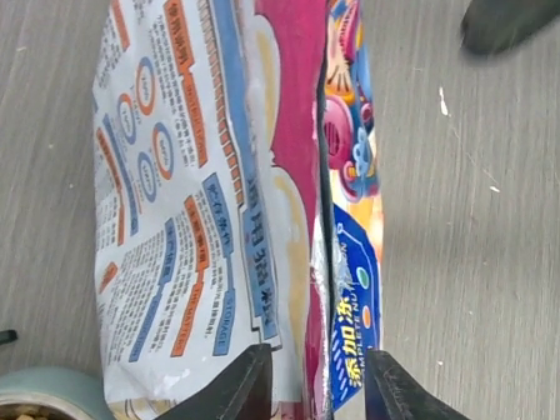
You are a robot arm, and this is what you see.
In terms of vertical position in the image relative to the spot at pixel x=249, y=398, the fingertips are further up.
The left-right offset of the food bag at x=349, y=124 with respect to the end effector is 1.5 cm right.
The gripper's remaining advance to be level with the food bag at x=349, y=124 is 14.1 cm.
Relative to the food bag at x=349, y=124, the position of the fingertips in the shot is lower.
